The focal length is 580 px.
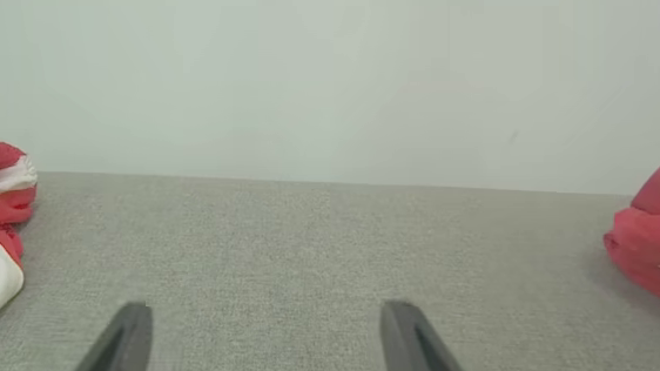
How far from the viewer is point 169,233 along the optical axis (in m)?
0.35

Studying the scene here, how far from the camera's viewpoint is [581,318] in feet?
0.97

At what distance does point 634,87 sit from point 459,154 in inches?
7.17

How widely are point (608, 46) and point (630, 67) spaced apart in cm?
3.3

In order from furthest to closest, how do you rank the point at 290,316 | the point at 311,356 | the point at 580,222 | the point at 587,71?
the point at 587,71 > the point at 580,222 > the point at 290,316 > the point at 311,356

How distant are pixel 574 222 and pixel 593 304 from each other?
0.363 ft

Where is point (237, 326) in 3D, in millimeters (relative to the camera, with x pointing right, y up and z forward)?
(-44, -68, 265)

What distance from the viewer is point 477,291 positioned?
0.31m

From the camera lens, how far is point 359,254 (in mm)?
339

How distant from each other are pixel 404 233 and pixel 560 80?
0.34m

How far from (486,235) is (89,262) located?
24.8 centimetres

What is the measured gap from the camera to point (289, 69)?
60.3 cm

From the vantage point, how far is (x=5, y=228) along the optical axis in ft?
1.09

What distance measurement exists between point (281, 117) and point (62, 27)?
23.4 centimetres

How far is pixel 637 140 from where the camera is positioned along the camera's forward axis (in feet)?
2.17

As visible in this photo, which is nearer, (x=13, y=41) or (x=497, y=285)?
(x=497, y=285)

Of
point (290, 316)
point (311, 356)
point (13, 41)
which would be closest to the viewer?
point (311, 356)

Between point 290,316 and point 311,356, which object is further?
point 290,316

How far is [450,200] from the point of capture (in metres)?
0.44

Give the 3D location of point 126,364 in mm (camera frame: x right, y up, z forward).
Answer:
(-33, -28, 84)

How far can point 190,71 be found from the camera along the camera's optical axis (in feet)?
1.95

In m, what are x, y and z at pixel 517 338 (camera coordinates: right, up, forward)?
(0.091, -0.074, 0.275)
